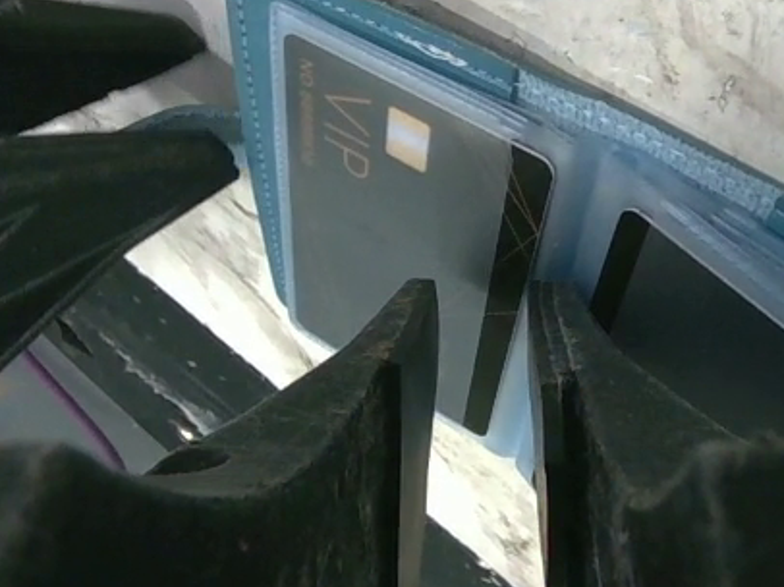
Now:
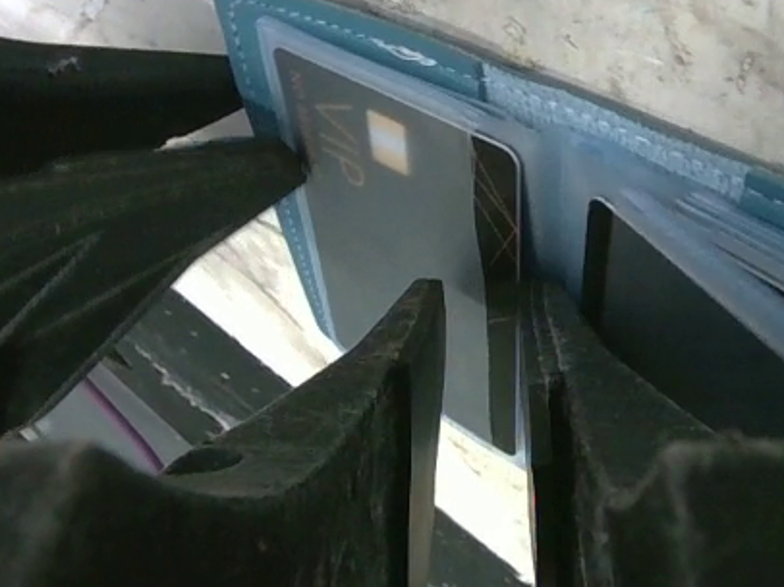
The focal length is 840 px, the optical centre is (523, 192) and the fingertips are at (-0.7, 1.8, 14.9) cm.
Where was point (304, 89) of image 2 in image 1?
[314, 78]
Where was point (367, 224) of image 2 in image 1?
[364, 218]
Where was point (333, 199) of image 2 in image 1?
[326, 190]
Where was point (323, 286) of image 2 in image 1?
[291, 276]
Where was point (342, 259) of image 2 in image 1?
[327, 252]
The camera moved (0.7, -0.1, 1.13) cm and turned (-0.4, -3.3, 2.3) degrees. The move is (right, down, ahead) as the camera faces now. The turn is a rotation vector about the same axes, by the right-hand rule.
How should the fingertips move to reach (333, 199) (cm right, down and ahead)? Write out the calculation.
In image 1: (326, 190)
Lens distortion: small
With the camera's turn undone = (326, 190) rotated by (0.4, 3.3, -2.3) degrees = (376, 191)
Shift in x = 376 - 333 = 43 px
Pixels from centre = 376 - 523 = -147 px
Depth = (focal length * move right - pixels from centre * move ahead) / shift = (840 * 0.7 - (-147) * 1.13) / 43 = (588 - (-166.11)) / 43 = 754.11 / 43 = 17.5 cm
Right of the camera = (x - centre x) * depth / focal length = (333 - 523) * 17.5 / 840 = -4.0 cm
Down from the camera = (y - centre y) * depth / focal length = (199 - 192) * 17.5 / 840 = 0.1 cm
From the fingertips = (right, down, depth) - fingertips = (-4.0, 0.1, 17.5) - (-0.7, 1.8, 14.9) = (-3.3, -1.7, 2.6) cm
Between the fingers? no
